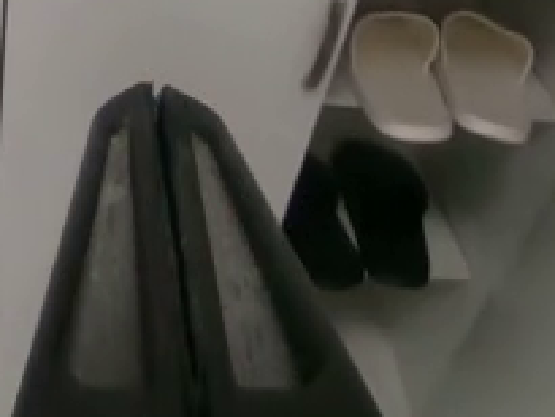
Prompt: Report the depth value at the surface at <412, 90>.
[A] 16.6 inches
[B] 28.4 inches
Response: B

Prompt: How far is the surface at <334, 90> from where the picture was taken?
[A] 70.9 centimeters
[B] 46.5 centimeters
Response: A

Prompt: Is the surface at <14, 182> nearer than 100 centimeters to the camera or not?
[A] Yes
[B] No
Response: A

